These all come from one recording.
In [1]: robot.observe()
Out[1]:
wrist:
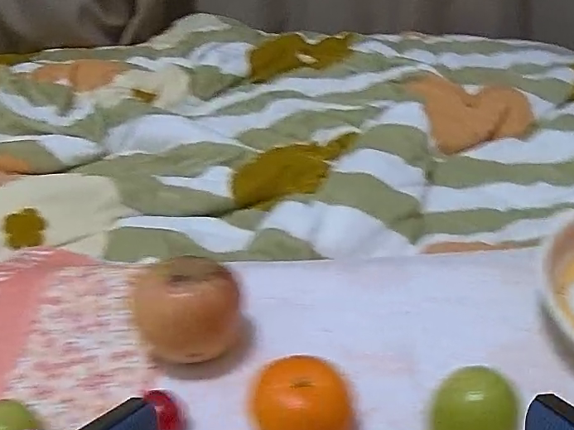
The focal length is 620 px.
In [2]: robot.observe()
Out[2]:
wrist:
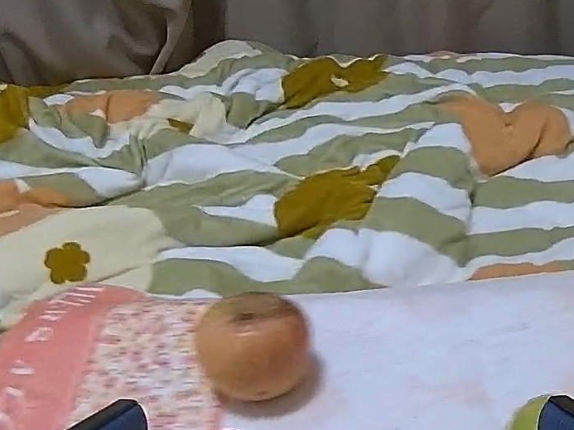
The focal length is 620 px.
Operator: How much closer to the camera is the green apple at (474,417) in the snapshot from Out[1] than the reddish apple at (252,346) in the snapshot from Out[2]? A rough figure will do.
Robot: 0.05 m
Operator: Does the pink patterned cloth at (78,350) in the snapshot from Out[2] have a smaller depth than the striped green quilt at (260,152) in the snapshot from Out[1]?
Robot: Yep
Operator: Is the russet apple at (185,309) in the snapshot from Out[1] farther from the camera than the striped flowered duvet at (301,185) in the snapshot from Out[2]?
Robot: Nope
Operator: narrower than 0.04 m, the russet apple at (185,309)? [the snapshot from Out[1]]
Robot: Nope
